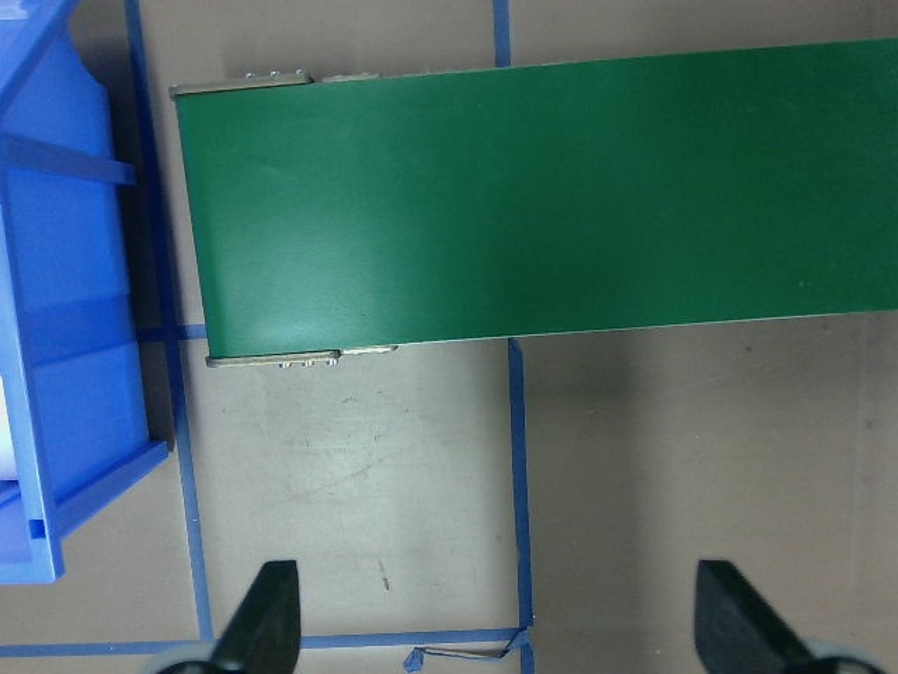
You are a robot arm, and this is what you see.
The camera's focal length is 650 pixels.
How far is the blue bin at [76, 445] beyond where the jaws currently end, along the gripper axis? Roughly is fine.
21 cm
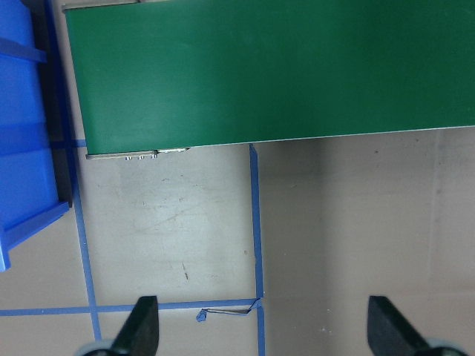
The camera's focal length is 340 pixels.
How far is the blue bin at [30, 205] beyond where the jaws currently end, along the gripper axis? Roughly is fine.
24 cm
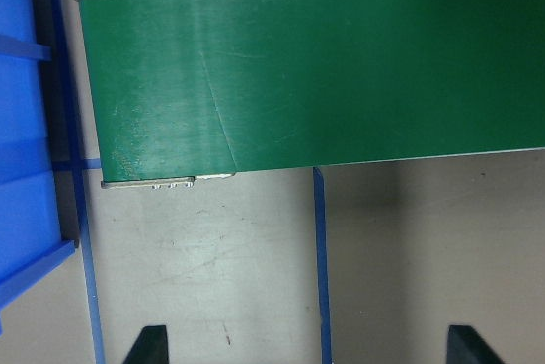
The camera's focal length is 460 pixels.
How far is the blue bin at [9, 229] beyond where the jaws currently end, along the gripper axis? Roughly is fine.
21 cm
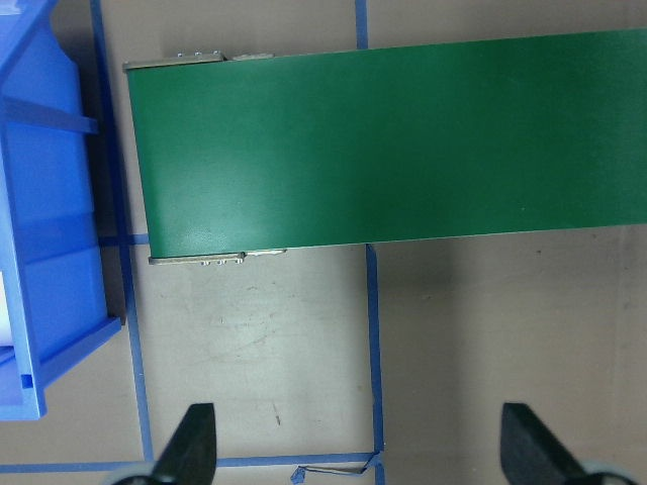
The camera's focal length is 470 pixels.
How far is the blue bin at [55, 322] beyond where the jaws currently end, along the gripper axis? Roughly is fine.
21 cm
